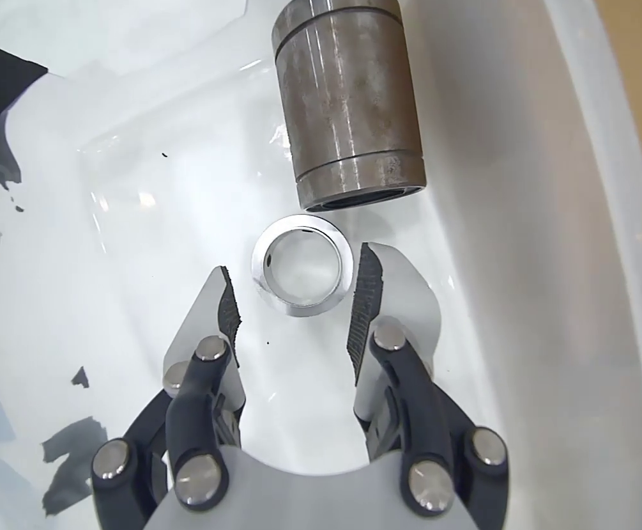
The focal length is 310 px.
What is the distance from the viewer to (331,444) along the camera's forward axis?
0.556ft

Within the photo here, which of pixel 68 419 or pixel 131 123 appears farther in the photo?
pixel 68 419

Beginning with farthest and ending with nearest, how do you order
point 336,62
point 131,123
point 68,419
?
point 68,419, point 131,123, point 336,62

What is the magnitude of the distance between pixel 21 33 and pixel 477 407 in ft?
1.079

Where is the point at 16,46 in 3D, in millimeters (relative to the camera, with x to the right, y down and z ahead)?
(-175, -126, 162)

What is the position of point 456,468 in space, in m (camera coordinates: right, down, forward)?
(0.030, 0.046, 0.066)

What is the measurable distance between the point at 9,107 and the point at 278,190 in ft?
0.547

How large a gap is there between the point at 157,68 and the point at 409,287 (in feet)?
0.550

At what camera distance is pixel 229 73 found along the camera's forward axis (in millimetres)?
153

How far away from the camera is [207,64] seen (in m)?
0.154

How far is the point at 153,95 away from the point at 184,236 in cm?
7.5

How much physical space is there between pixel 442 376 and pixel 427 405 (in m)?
0.098

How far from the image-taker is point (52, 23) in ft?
0.522

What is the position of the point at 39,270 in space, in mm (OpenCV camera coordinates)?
(-167, 3, 175)

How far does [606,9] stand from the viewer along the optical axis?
0.130 meters

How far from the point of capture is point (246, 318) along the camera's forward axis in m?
0.166

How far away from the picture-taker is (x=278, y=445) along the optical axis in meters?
0.173

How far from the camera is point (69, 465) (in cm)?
18.9

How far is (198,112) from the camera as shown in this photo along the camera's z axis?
6.17 inches

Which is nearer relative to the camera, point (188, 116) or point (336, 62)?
point (336, 62)

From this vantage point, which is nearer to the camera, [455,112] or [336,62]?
[336,62]

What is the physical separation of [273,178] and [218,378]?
106 millimetres

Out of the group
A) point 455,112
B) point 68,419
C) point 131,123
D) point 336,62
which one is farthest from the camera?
point 68,419
